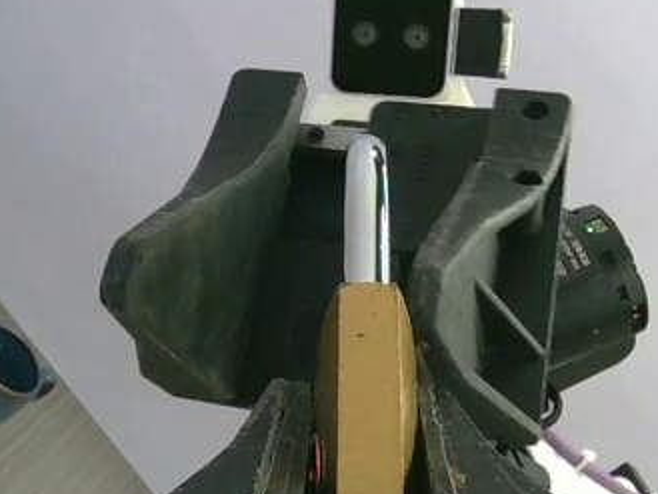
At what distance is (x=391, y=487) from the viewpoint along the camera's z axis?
102mm

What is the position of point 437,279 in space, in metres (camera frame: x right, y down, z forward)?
(0.020, 0.006, 0.148)

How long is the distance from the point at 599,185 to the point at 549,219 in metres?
0.630

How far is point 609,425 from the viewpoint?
2.759 feet

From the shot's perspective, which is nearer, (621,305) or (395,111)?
(395,111)

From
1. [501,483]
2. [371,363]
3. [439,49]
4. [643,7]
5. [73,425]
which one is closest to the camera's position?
[501,483]

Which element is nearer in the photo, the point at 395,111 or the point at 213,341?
the point at 213,341

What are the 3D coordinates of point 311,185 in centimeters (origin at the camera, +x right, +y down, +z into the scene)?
(-0.5, -1.7, 22.7)

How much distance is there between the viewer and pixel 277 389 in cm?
13.6

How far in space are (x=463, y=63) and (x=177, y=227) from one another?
0.150 m

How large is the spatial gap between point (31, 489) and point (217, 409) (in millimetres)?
237

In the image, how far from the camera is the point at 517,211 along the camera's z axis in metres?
0.184

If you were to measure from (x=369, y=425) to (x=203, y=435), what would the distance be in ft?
2.694

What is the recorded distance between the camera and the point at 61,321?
0.894m

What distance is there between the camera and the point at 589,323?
0.977ft

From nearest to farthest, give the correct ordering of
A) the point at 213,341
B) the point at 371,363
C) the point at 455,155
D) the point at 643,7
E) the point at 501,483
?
the point at 501,483 < the point at 371,363 < the point at 213,341 < the point at 455,155 < the point at 643,7

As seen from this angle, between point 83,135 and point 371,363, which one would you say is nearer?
point 371,363

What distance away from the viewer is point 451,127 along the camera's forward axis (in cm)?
23.5

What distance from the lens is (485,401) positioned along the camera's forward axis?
16.4 centimetres

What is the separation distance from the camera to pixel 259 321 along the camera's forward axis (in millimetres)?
211

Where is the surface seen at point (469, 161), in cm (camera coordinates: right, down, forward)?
(4.1, -2.5, 22.9)

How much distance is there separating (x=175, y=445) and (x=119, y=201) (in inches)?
10.99

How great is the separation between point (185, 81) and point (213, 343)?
678 mm
